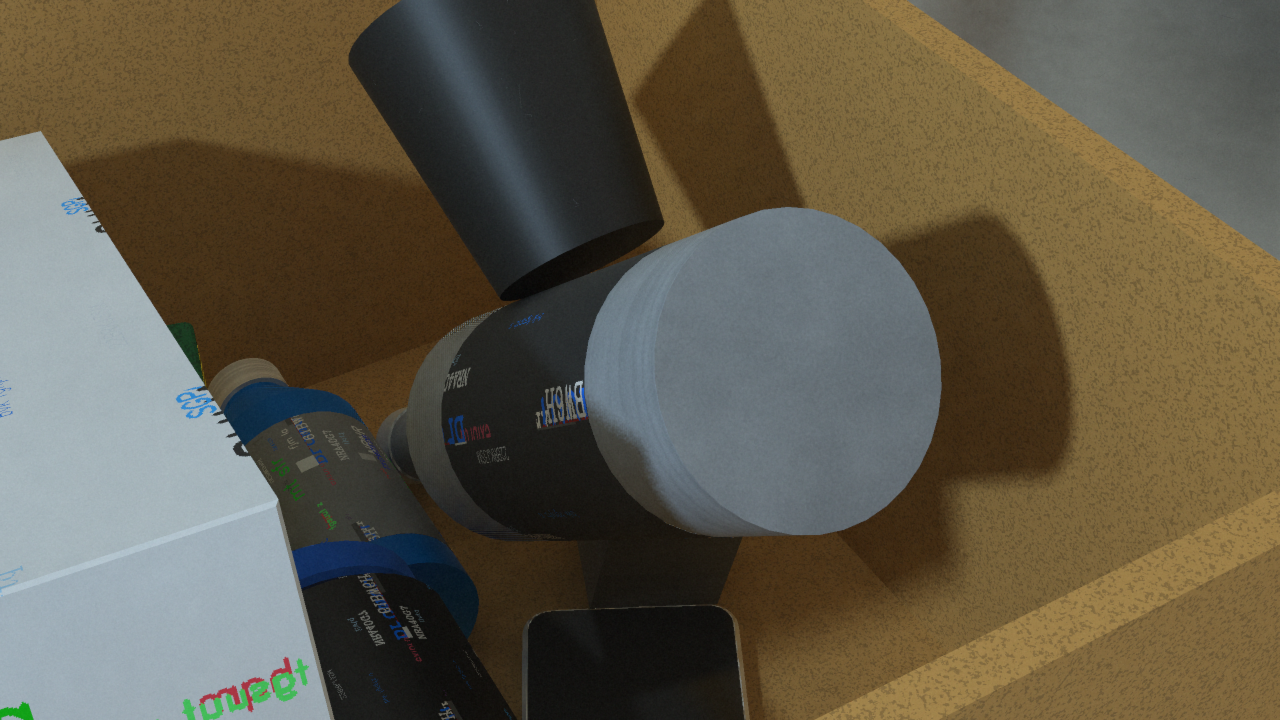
<question>the depth at the bottle seen at <684, 393>? In inches, please.</question>
<answer>~15.2 in</answer>
<question>Does the spot at <957, 605> lie beyond 53 in of the camera? Write 1 for yes and 0 for no.</question>
<answer>0</answer>
<question>Looking from the camera, how much further away is the spot at <994, 540> than the cup seen at <514, 132>? In inches, please.</question>
<answer>~2.9 in</answer>
<question>Between the spot at <388, 401> and the spot at <431, 610>, which is nearer the lens?</question>
<answer>The spot at <431, 610></answer>
<question>Order the spot at <79, 384> and the spot at <1058, 285> by distance to the camera: which is closest?</question>
<answer>The spot at <79, 384></answer>
<question>From the camera, how far is the spot at <1016, 675>? In inches, please.</question>
<answer>~12.8 in</answer>
